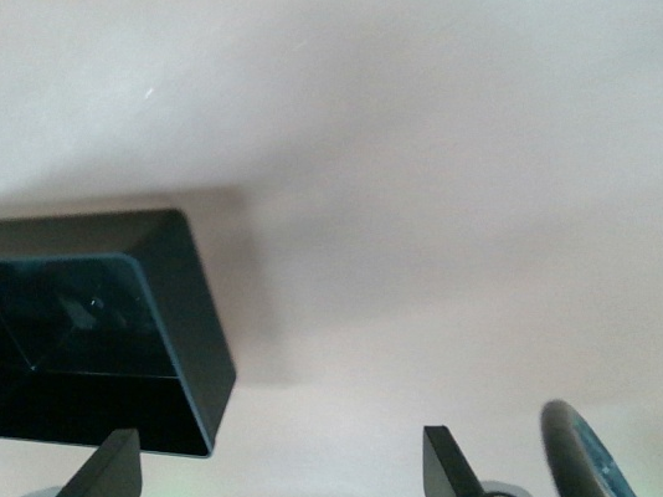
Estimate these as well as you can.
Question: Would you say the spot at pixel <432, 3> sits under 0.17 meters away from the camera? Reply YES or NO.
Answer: NO.

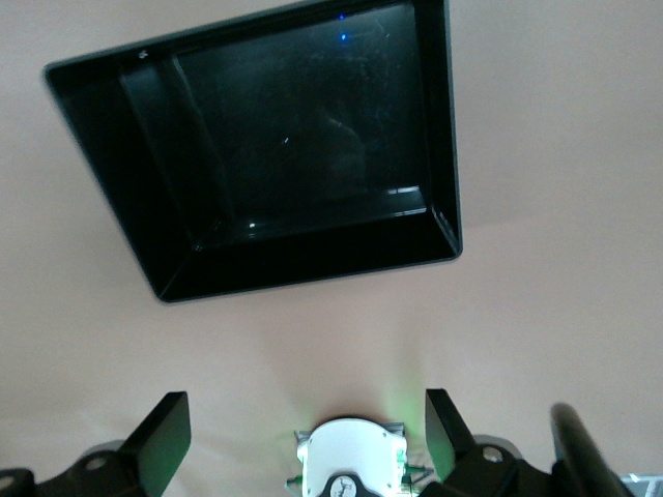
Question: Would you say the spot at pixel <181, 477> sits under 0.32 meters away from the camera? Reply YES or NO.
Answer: NO.

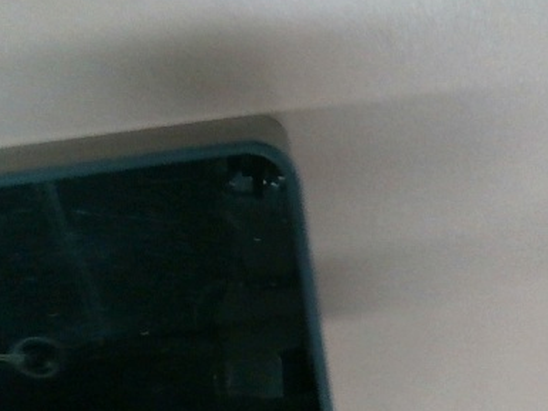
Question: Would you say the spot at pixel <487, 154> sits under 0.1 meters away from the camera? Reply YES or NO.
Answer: NO.

